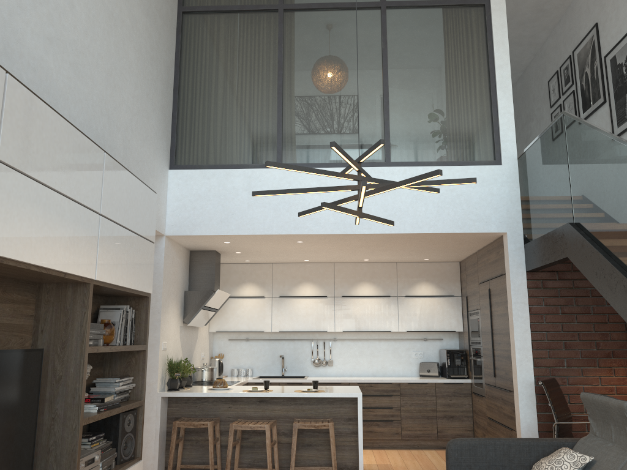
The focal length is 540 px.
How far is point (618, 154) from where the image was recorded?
12.0 feet

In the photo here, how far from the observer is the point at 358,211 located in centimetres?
284

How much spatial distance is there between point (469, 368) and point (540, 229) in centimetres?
263

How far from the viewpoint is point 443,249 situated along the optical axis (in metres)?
6.48

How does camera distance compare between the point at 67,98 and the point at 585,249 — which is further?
the point at 585,249

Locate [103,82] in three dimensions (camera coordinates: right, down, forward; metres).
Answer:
(-1.58, -1.14, 4.08)

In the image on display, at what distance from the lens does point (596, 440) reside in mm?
3614

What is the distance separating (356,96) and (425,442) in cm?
432

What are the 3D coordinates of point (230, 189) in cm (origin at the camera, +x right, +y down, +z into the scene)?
(-86, -47, 562)

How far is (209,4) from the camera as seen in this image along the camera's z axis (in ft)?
20.0

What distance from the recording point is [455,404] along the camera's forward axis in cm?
686

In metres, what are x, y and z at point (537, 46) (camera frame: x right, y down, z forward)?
(3.32, -2.78, 8.03)

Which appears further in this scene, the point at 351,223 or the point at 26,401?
the point at 351,223

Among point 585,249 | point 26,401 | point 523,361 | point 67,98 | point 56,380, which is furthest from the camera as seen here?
point 523,361

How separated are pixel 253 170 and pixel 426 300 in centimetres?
318

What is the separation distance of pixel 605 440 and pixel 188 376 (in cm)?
399

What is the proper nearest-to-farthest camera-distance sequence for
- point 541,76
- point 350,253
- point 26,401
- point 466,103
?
point 26,401
point 466,103
point 350,253
point 541,76

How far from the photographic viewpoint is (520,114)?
893 centimetres

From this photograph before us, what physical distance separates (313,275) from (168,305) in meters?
2.41

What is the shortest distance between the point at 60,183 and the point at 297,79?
11.8 ft

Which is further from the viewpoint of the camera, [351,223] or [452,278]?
[452,278]

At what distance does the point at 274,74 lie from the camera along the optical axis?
19.3 feet

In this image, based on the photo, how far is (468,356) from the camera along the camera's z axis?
7.06 meters
